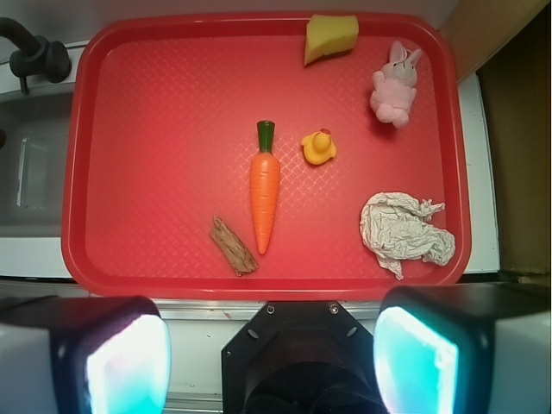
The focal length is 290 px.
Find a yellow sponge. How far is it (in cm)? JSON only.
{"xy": [329, 36], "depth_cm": 28.3}
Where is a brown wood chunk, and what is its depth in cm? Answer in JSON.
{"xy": [234, 246], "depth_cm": 28.1}
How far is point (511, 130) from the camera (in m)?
0.264
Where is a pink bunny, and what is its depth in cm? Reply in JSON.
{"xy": [396, 86], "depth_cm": 27.2}
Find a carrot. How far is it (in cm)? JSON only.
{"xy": [265, 189], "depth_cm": 27.6}
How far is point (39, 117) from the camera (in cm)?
31.7
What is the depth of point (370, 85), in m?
0.301
